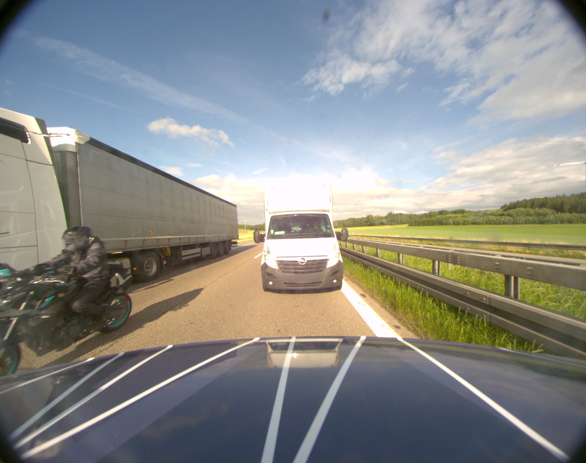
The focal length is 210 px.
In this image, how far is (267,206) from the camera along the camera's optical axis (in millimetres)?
6853

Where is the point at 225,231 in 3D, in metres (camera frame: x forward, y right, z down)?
(14.69, -4.87, -0.18)

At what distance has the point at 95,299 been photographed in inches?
110

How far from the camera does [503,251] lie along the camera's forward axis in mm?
15681

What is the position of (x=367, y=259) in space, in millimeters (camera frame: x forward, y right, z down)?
(6913, 2472, 865)

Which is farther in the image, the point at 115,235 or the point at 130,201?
the point at 130,201

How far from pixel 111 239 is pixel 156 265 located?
6.20ft

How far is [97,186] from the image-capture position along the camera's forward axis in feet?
16.6

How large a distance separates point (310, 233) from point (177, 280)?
5.12 metres

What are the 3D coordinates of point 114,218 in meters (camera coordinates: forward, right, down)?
(5.54, -4.83, -0.41)

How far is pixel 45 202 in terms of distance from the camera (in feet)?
13.4

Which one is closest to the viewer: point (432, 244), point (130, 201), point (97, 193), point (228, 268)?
point (97, 193)

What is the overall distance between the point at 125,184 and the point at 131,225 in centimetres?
120

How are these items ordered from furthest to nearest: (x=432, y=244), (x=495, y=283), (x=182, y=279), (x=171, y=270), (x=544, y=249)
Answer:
(x=432, y=244) > (x=544, y=249) > (x=171, y=270) > (x=182, y=279) > (x=495, y=283)

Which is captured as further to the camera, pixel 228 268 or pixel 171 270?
pixel 228 268

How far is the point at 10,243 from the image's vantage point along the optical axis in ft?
11.6

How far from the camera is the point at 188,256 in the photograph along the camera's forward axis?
9.46 metres

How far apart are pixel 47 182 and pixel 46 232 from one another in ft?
3.29

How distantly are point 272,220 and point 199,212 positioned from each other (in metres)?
6.50

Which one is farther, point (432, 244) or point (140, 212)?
point (432, 244)

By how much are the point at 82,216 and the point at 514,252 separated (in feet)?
76.4

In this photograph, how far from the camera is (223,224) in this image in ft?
47.3

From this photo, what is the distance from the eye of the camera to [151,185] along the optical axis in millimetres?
7100
